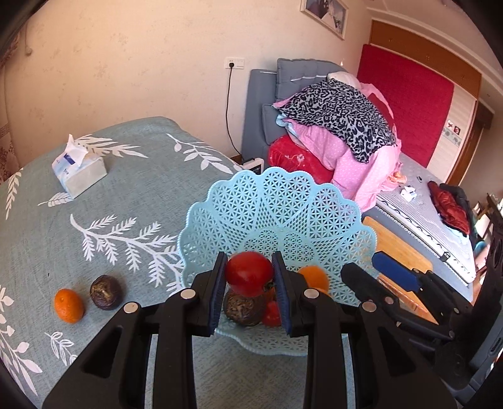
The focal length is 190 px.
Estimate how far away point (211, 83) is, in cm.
112.3
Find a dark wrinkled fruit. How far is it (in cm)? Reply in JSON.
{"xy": [105, 291], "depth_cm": 14.4}
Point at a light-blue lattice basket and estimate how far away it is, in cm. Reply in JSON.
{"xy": [278, 209], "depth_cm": 26.2}
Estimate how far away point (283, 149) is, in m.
1.374
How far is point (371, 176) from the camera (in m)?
0.976
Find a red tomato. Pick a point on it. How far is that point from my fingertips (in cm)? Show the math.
Where the fingertips would meet: pixel (249, 258), depth ~ 13.1 cm
Red tomato: pixel (248, 270), depth ~ 10.6 cm
Ahead = object depth - fingertip depth = 10.6 - 13.1 = -2.5 cm
Right of the fingertips ~ 0.0 cm
Down from the fingertips ~ 0.0 cm
Total distance = sqrt(ahead**2 + right**2 + down**2) = sqrt((-2.5)**2 + 0.0**2 + 0.0**2) = 2.5 cm
